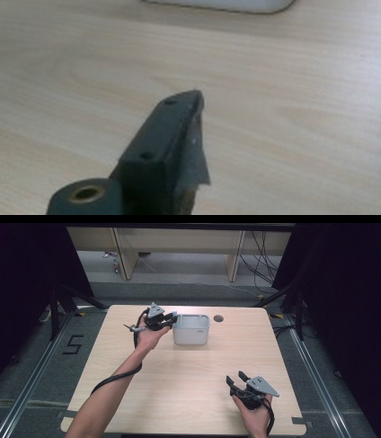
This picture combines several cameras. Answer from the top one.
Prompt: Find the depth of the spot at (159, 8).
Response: 33 centimetres

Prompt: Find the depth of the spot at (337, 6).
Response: 28 centimetres

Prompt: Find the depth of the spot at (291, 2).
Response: 30 centimetres

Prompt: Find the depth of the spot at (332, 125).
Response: 18 centimetres

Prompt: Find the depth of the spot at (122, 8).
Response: 35 centimetres

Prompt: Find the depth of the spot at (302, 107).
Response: 20 centimetres

